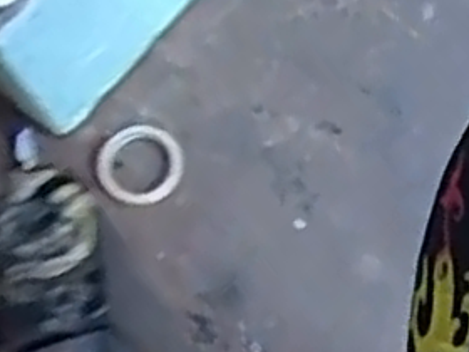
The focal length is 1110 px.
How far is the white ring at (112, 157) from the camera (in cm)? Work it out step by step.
Endpoints: (93, 164), (184, 164)
Actual size ≈ 11.2 cm
Size in the image = 184 - 93 = 91 px
Distance = focal length × actual size / size in the image = 1110 × 11.2 / 91 = 136.6 cm
